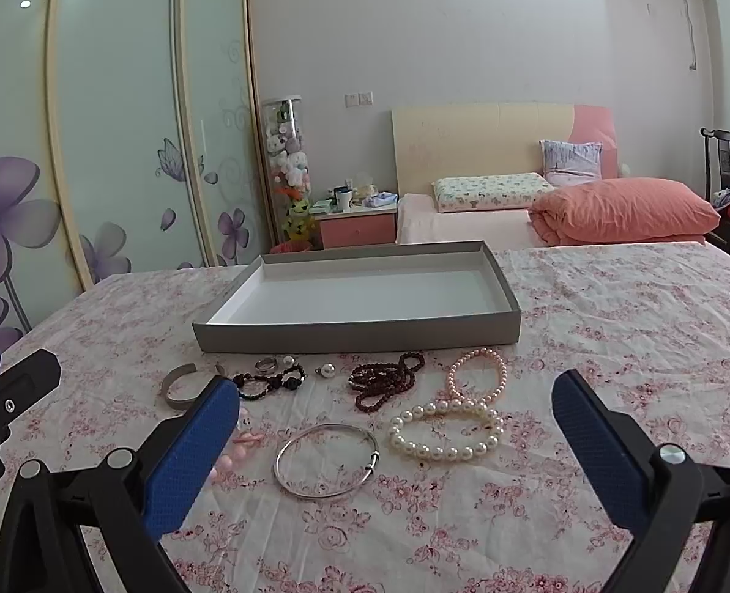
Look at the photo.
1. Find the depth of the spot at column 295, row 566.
About 7 inches.
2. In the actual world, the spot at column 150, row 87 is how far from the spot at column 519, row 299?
It's about 63 inches.
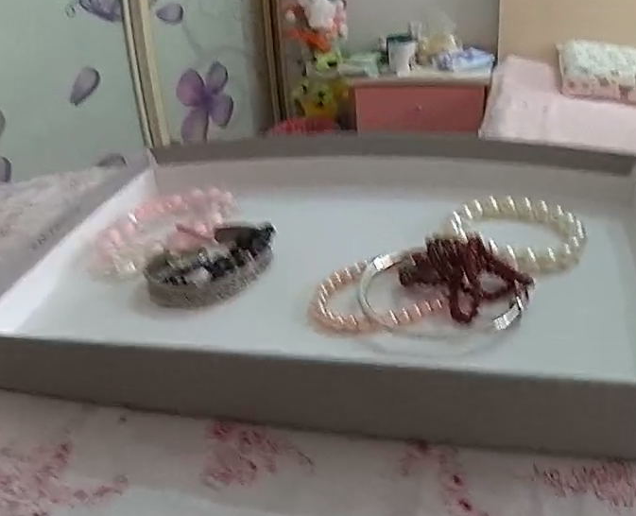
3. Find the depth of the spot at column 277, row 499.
About 7 inches.
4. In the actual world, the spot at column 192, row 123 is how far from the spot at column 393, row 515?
It's about 71 inches.
